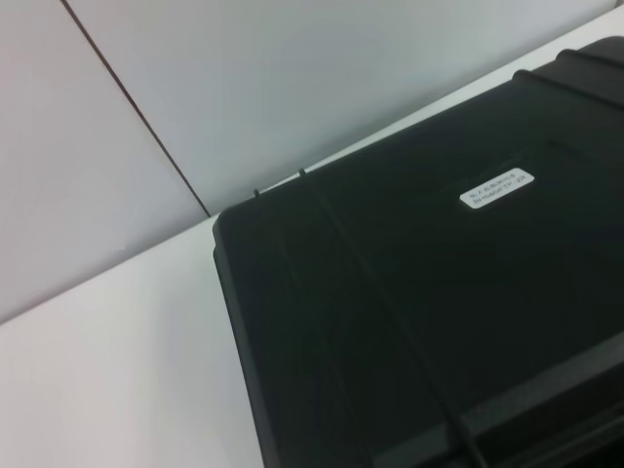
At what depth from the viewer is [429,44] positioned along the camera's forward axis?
1.319ft

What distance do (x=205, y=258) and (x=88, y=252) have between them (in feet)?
0.271

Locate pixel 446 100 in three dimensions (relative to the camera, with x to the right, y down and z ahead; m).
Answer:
(0.098, -0.102, 0.437)

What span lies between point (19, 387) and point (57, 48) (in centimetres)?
21.2

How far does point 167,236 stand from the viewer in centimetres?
43.5

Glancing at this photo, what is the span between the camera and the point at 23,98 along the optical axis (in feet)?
1.057

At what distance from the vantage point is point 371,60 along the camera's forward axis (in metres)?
0.393

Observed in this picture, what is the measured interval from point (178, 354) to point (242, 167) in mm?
133

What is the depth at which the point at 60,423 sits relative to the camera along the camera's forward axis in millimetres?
361

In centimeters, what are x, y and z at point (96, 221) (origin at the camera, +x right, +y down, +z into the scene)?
(-14.3, -1.3, 39.8)

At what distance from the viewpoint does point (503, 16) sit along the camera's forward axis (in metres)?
0.411

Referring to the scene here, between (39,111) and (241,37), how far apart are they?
0.119 meters

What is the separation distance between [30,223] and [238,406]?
6.93 inches

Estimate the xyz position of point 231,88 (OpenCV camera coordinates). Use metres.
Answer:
(-0.049, -0.093, 0.365)

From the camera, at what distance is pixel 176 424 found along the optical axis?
0.343m

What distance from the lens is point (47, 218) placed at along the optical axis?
0.382 m

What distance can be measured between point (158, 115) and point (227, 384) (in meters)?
0.165

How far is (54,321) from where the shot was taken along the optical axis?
1.354 ft
